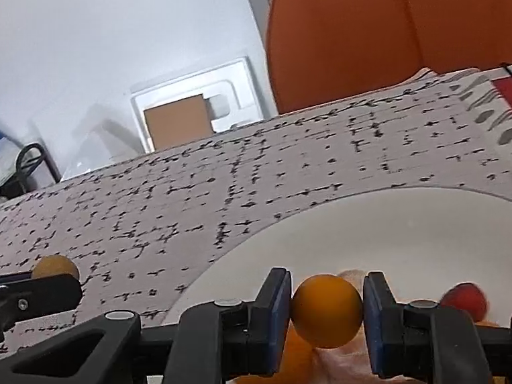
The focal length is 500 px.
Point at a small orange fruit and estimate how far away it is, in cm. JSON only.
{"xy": [325, 307], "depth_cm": 12.0}
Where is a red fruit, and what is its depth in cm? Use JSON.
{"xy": [467, 292], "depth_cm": 21.6}
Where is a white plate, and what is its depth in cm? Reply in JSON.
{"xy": [433, 240], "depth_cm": 26.1}
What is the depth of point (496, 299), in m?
0.223
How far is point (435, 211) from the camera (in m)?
0.266
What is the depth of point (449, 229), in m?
0.258
